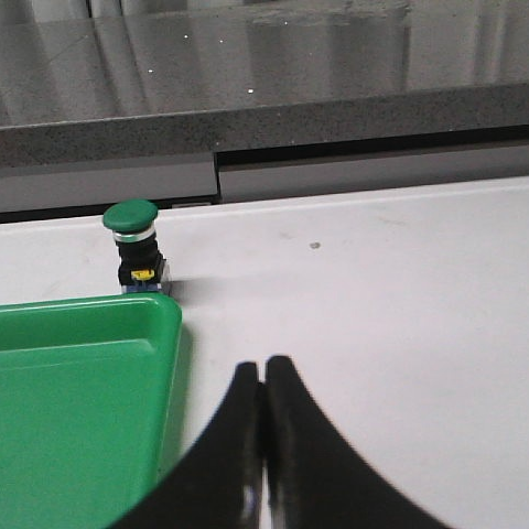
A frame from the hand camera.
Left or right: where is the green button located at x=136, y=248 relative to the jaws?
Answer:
Pretty sure it's left.
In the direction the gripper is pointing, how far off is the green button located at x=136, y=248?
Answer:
Close to 25.7 cm.
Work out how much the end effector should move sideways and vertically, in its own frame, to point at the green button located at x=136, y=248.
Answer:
Go 9.1 cm left and 6.0 cm down.
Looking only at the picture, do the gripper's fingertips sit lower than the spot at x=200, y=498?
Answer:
No.
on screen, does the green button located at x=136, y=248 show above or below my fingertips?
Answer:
In the picture, the green button located at x=136, y=248 is above the fingertips.
